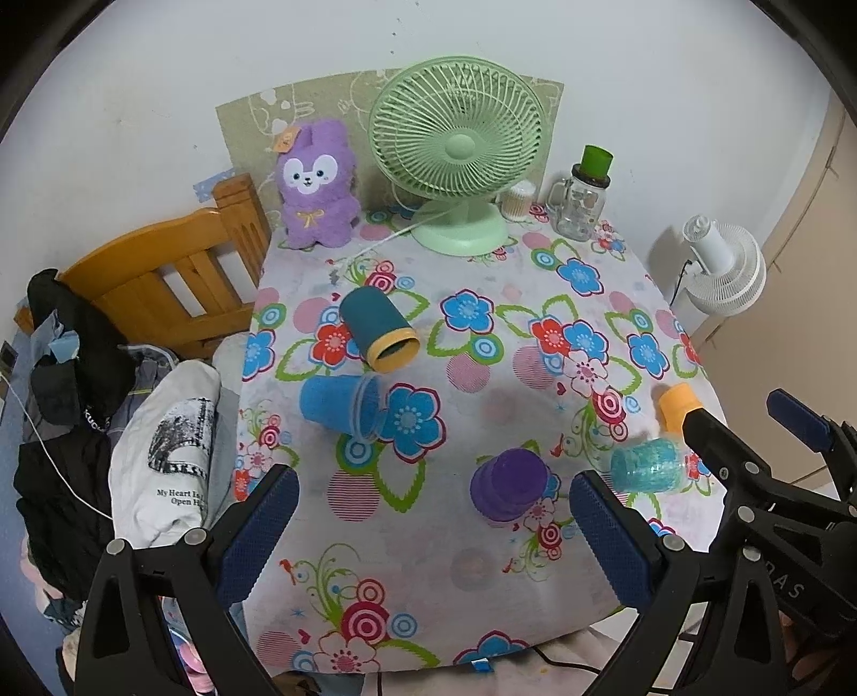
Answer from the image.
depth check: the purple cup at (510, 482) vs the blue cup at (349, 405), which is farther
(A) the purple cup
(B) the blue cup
(B) the blue cup
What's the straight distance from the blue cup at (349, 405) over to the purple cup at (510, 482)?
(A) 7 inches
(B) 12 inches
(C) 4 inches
(A) 7 inches
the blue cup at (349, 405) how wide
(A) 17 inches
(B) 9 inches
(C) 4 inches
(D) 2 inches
(D) 2 inches
